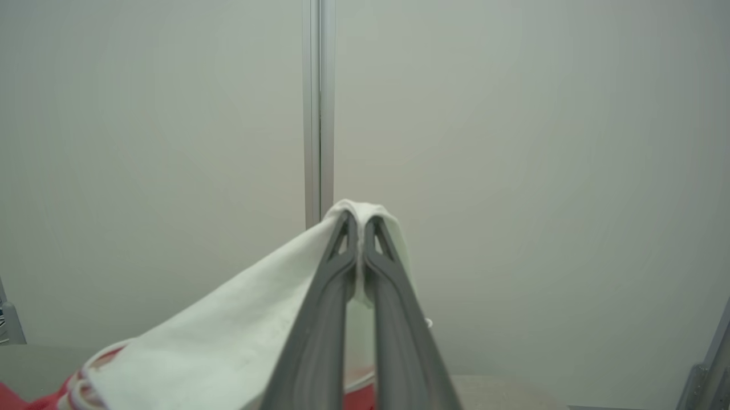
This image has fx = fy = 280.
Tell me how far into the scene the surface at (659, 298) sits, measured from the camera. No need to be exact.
65 centimetres
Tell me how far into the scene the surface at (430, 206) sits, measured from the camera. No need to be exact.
66 centimetres
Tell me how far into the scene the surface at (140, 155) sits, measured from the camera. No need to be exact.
68 centimetres
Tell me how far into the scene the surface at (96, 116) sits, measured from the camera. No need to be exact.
67 centimetres
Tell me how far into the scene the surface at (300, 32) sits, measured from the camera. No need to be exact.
61 centimetres
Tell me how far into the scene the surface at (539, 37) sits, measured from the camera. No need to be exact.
57 centimetres
